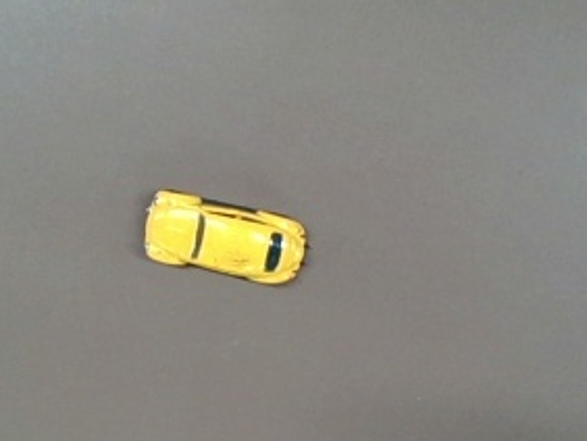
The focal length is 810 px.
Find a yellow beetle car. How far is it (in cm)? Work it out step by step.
Location: (192, 229)
Edge pixels: (146, 222), (305, 254)
Size in pixels = √((305 − 146)² + (254 − 222)²) = 162 px
Physical size ≈ 10.6 cm
Distance = focal length × physical size ÷ size in pixels = 810 × 10.6 ÷ 162 = 53.0 cm
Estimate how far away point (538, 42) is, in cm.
52.2
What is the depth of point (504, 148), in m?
0.535
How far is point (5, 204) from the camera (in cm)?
55.3
